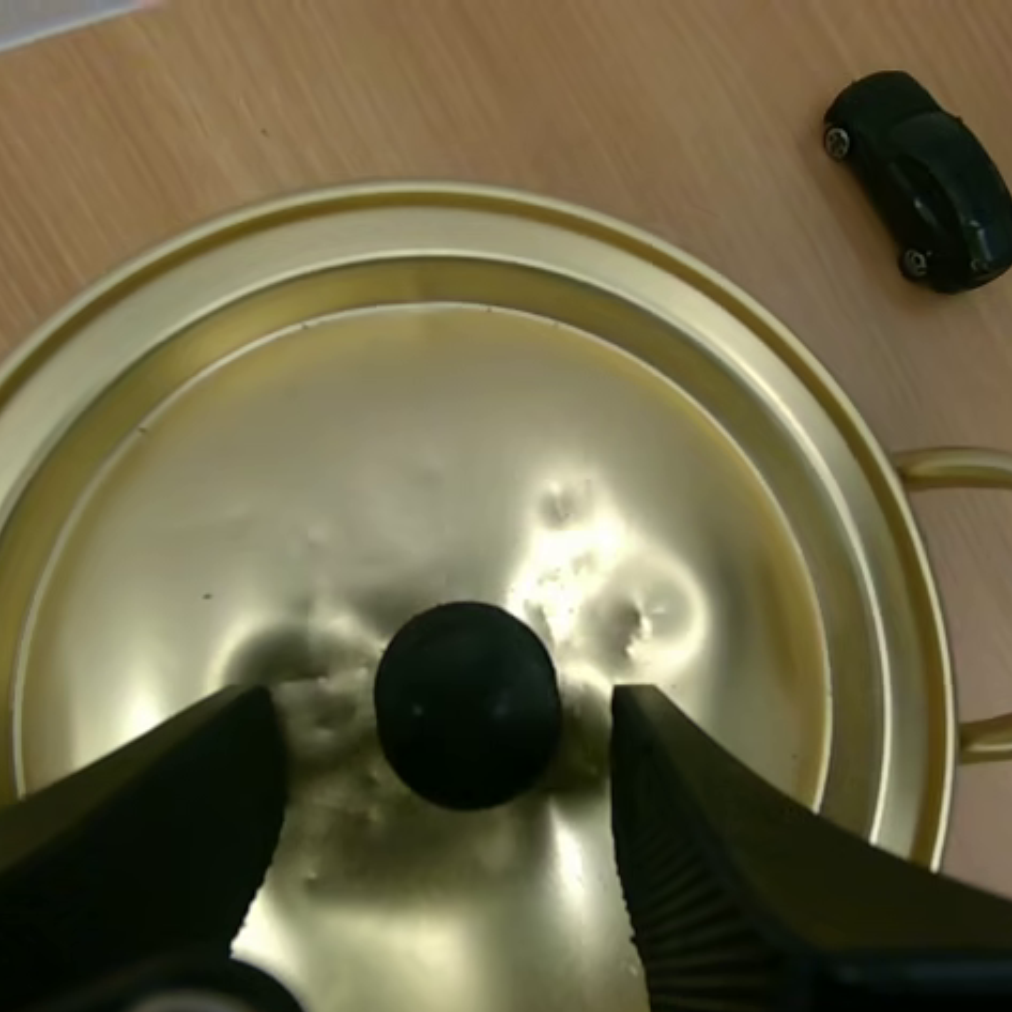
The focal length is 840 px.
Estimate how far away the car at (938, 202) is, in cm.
20.5
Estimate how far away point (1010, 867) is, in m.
0.198
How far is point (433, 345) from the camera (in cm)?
13.7
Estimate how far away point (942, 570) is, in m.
0.201
